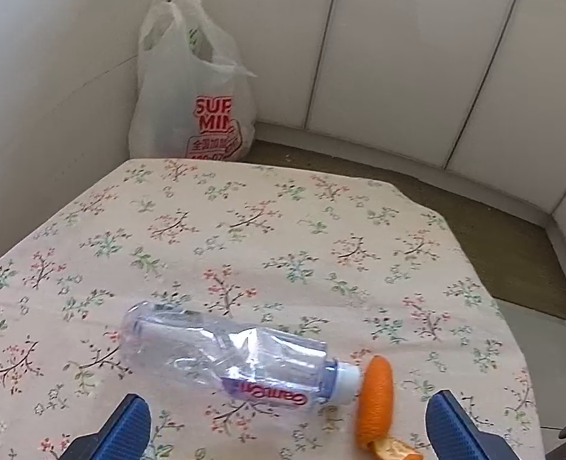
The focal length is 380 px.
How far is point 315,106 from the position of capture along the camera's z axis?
3.113ft

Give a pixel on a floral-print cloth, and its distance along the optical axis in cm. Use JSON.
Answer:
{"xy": [235, 236], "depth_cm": 40.4}

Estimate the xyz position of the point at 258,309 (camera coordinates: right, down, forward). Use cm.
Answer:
(-2.2, 7.2, 33.7)

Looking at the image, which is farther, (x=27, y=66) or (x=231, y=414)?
(x=27, y=66)

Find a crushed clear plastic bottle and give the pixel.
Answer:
(229, 361)

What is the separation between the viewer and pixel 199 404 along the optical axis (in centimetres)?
26.0

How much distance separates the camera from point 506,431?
269 millimetres

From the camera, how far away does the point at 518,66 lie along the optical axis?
0.74 m

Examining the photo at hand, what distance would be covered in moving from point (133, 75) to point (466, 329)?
2.681ft

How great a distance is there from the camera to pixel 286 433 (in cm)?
25.3

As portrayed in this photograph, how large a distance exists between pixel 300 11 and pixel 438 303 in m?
0.74

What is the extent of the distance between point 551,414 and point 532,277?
40.1 centimetres

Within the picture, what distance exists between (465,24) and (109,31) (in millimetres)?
768

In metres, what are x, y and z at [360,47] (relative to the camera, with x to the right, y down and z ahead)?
(0.180, -0.448, 0.821)

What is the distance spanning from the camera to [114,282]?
0.34m

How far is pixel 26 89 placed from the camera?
0.46 meters

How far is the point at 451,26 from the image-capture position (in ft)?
2.39

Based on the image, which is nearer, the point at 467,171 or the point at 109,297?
the point at 109,297

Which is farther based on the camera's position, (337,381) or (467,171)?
(467,171)
